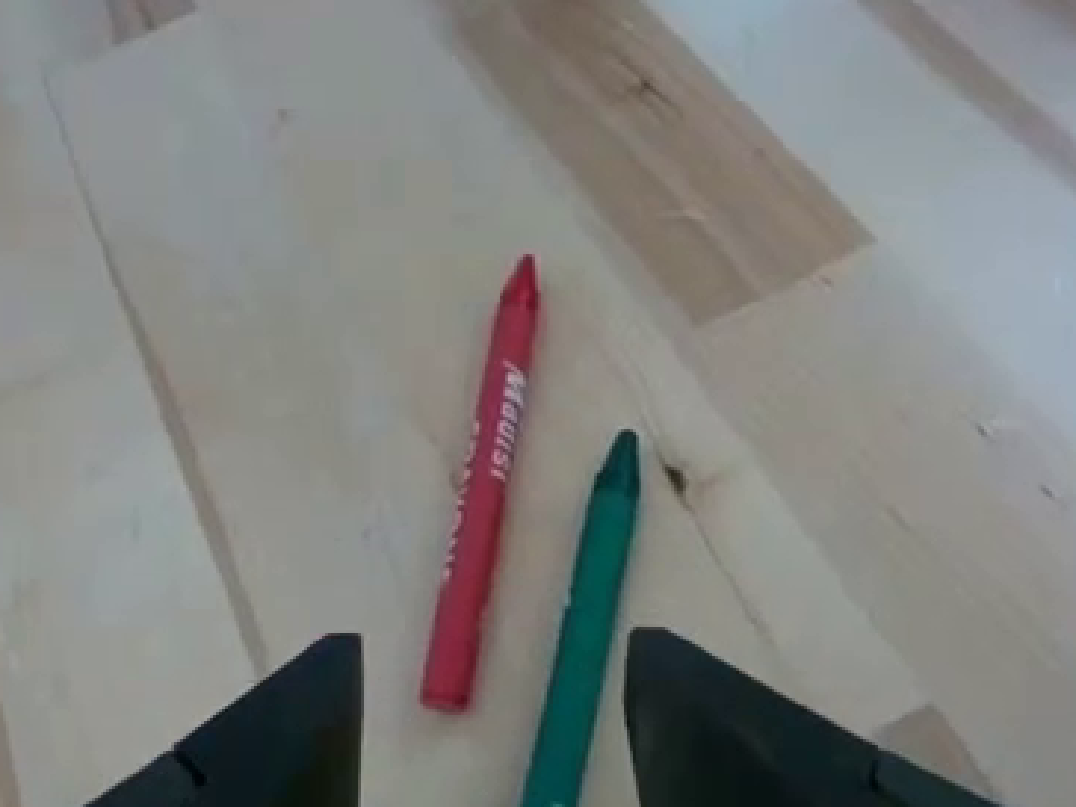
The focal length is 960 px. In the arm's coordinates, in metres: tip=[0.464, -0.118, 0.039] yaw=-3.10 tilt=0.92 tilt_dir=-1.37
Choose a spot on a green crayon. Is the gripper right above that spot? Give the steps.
Green crayon: at (569, 713)
Going straight down, the gripper lands at: (530, 769)
Error right in the image ≈ 0.006 m
Error up in the image ≈ 0.008 m
Image right, in the arm's axes = (cos(yaw), sin(yaw)) = (cos(-3.10), sin(-3.10)) = (-0.999, -0.042)
Image up, in the arm's axes = (-sin(yaw), cos(yaw)) = (0.042, -0.999)
Move = error right · image right + error up · image up = 0.006 · (-0.999, -0.042) + 0.008 · (0.042, -0.999) = (-0.006, -0.008) m
Goal = tip + move = (0.464, -0.118) + (-0.006, -0.008) = (0.458, -0.126) m
Distance to move = √((-0.006)² + (-0.008)²) = 0.010 m
Lined up (within 0.02 m)? 0.010 < 0.02, so yes
